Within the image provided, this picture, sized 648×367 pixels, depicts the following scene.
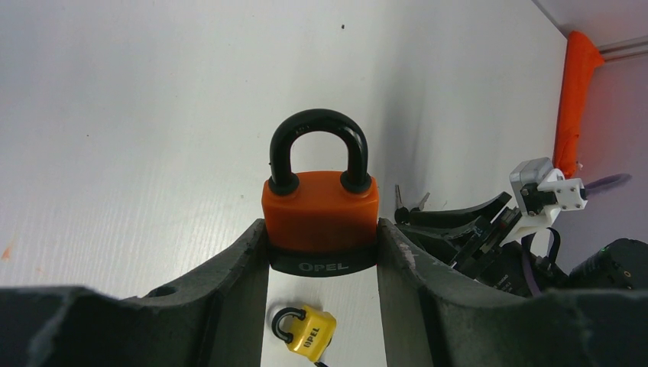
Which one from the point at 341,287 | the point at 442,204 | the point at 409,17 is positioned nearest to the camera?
the point at 341,287

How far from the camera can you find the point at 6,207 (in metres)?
0.22

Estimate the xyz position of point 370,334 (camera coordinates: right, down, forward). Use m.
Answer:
(0.052, 0.189, 0.414)

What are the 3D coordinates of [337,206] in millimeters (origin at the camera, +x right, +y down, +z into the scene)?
(3, 8, 119)

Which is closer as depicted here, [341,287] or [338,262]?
[338,262]

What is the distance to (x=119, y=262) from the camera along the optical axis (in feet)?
0.84

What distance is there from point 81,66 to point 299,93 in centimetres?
18.0

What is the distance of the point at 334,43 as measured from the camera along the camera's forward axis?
356 mm

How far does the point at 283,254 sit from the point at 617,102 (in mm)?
892

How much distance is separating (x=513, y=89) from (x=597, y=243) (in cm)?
40.3

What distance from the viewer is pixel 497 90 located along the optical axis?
0.54m

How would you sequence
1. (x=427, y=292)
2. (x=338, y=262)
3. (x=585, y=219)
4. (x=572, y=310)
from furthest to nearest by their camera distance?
(x=585, y=219) → (x=338, y=262) → (x=427, y=292) → (x=572, y=310)

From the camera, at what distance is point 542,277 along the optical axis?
0.991ft

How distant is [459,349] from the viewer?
0.06 metres

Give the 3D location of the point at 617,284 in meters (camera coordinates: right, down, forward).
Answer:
(0.215, 0.075, 0.243)

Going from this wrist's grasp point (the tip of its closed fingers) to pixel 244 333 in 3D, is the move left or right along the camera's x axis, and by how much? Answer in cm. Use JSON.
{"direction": "left", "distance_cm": 2.2}

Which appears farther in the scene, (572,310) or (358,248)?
(358,248)

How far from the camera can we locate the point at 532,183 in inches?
10.72

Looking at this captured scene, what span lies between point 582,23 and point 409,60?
513mm

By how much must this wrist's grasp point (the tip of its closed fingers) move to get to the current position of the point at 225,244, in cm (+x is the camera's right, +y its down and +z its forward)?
(-9.4, 3.6, 15.5)

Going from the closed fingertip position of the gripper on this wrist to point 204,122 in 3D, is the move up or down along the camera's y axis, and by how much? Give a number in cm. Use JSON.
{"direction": "up", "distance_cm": 7.2}

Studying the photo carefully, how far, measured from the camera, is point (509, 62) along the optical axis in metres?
0.56

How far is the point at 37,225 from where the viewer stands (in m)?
0.23

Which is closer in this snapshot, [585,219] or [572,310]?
[572,310]

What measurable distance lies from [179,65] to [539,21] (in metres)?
0.65

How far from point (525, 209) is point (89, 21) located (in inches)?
14.73

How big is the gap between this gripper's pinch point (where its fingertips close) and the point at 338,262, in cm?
2.4
